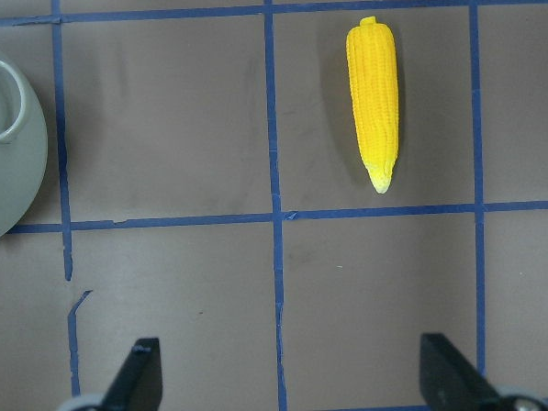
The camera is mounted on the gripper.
- gripper to the corn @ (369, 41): go left or go right?
A) left
B) right
- B) right
- Determine if the end effector, advanced 0.2 m along its pointing direction, would still be short of the corn.
A) No
B) Yes
- B) Yes
- up/down in my cam frame to face the corn
A) up
B) down
- A) up
